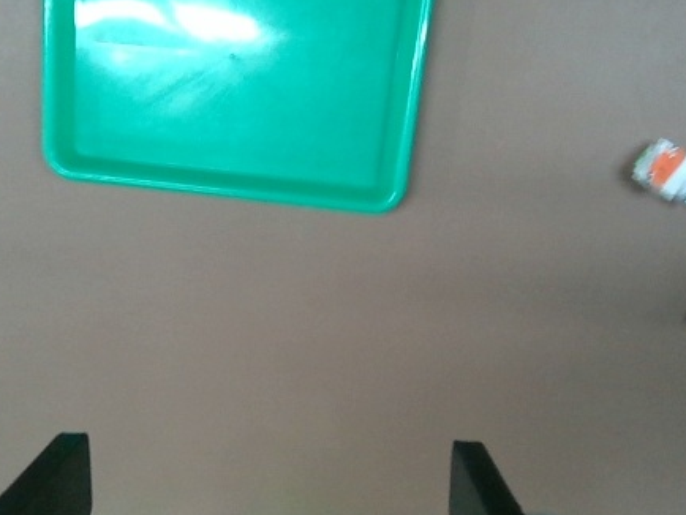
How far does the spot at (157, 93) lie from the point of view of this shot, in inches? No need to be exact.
roughly 22 inches
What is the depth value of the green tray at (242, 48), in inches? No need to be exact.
roughly 22 inches
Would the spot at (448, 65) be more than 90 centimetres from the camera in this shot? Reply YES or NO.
NO
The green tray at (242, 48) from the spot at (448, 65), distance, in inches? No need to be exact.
roughly 7 inches
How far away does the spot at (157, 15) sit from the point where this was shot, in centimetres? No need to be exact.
roughly 54 centimetres
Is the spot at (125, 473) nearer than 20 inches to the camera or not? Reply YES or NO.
NO
